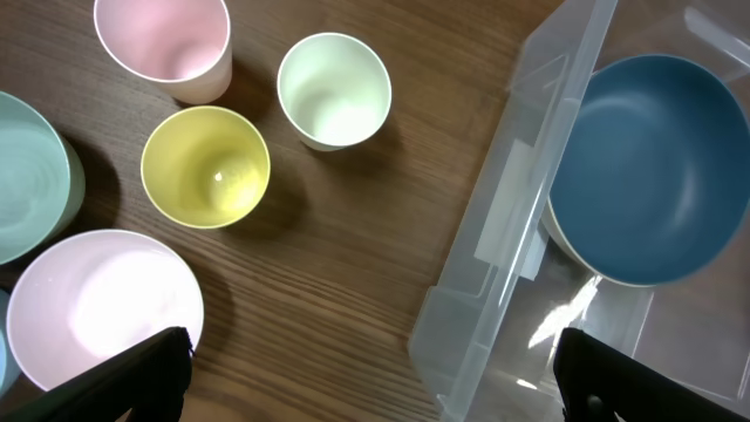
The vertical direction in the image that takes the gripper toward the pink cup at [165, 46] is up.
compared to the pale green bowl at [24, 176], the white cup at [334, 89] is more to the right in this shot.
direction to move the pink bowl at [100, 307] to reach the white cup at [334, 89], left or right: right
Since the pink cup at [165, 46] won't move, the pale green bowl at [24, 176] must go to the right in the image to meet it.
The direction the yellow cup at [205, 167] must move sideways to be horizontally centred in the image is right.
